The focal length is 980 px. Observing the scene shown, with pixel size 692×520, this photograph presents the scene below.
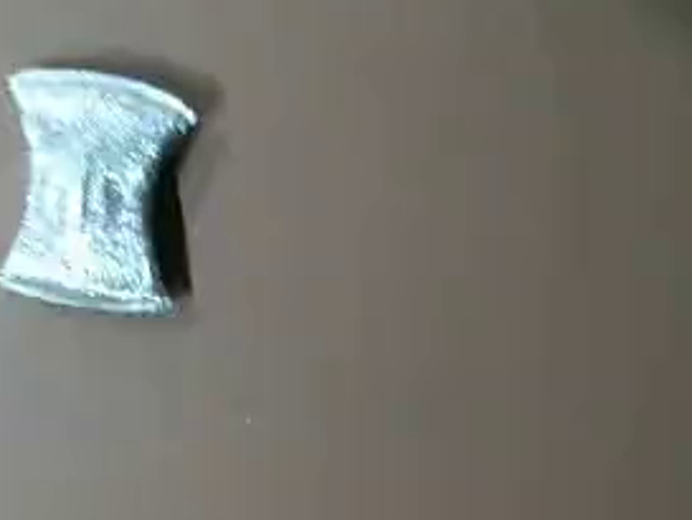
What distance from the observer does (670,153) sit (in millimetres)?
541

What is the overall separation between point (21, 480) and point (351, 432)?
0.188 metres

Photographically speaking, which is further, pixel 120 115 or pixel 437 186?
pixel 437 186

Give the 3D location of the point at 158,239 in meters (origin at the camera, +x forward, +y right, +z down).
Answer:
(0.517, -0.099, -0.011)

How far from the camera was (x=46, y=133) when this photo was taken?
1.622ft

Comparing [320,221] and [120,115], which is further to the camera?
[320,221]

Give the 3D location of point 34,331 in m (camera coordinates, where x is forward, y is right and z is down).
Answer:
(0.516, -0.169, 0.037)

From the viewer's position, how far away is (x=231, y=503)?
54.1 centimetres

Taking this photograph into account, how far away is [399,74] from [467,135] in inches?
1.84

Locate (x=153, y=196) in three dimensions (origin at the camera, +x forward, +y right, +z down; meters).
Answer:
(0.507, -0.100, -0.033)

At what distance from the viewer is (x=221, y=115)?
51.2 centimetres

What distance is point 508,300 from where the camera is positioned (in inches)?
21.37

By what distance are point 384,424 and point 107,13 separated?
25.9cm

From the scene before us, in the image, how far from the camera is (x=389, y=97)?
52.1 centimetres

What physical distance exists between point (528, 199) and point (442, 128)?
0.058 meters

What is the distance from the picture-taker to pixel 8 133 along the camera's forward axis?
0.501 meters

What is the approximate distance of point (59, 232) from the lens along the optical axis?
0.500 metres

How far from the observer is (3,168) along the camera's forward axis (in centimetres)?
50.3

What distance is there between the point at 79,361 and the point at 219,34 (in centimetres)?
18.5

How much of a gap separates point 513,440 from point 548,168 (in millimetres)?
146
